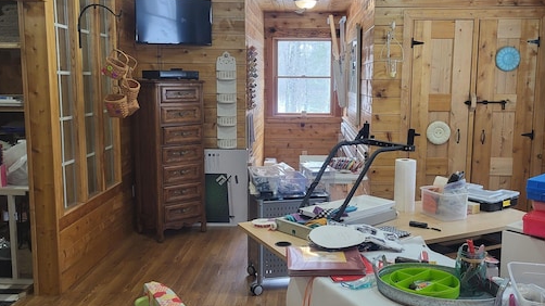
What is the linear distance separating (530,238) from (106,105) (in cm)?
300

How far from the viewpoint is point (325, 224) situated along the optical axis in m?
2.41

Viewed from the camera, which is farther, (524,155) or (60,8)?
(524,155)

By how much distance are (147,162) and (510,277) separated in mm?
3708

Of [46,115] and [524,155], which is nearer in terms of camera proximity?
[46,115]

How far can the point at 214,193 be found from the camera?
529cm

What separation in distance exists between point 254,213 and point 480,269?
222cm

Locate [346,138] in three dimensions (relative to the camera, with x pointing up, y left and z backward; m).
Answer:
(0.20, -1.01, -7.01)

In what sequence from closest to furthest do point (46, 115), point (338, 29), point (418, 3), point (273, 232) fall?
point (273, 232), point (46, 115), point (418, 3), point (338, 29)

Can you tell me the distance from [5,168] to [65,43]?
969 mm

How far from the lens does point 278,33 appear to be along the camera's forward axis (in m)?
8.43

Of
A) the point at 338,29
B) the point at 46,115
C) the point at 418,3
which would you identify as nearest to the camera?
the point at 46,115

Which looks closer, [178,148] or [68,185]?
[68,185]

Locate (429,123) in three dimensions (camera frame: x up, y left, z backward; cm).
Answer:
(26, -137, -450)

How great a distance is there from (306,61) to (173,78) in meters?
4.22

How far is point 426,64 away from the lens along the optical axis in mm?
4431

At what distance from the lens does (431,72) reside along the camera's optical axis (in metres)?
4.44

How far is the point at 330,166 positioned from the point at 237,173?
3.38 ft

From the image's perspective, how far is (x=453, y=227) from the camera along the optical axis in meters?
2.60

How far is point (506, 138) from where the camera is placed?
177 inches

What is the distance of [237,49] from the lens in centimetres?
515

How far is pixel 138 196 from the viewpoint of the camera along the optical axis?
16.3 ft

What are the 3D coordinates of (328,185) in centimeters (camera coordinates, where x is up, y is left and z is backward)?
(-28, -50, -459)
